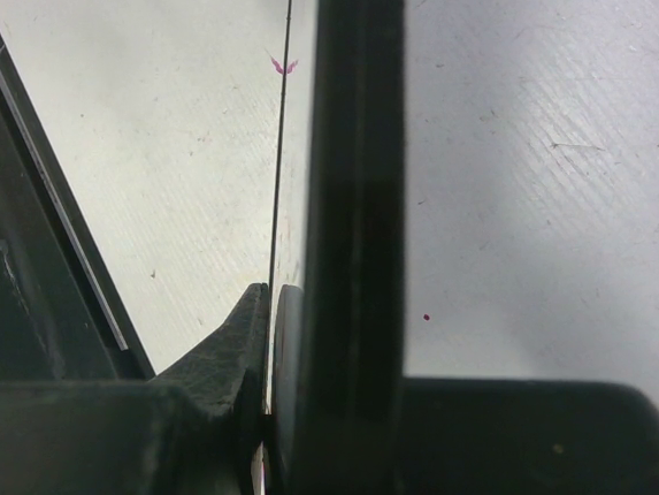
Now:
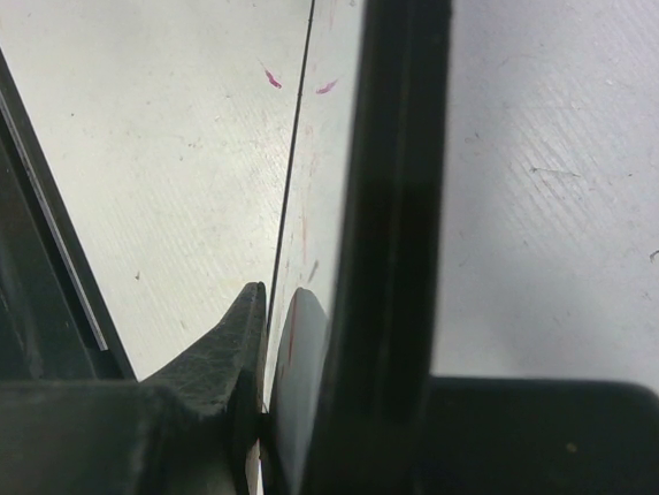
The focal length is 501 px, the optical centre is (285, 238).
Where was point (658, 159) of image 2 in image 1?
out of view
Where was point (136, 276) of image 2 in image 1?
[152, 275]
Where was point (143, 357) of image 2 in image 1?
[162, 356]
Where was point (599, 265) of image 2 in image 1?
[629, 242]
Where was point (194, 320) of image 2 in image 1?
[211, 316]
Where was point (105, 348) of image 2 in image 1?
[125, 347]
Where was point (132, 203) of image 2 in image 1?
[145, 201]
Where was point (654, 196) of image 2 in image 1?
out of view
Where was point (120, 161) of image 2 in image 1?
[130, 160]
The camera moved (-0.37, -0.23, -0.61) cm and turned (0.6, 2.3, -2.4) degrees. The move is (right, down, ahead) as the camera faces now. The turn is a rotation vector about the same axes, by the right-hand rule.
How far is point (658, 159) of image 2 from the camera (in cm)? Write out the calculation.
In image 1: out of view, so can't triangulate
Estimated depth ≈ 22.7 cm
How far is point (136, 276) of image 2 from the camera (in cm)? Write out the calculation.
In image 1: (152, 275)
Lens distortion: small
Corrected for the turn = (152, 275) rotated by (-0.6, -2.3, 2.4) degrees = (129, 275)
Shift in x = 129 - 136 = -7 px, too small to triangulate
Estimated depth ≈ 35.9 cm
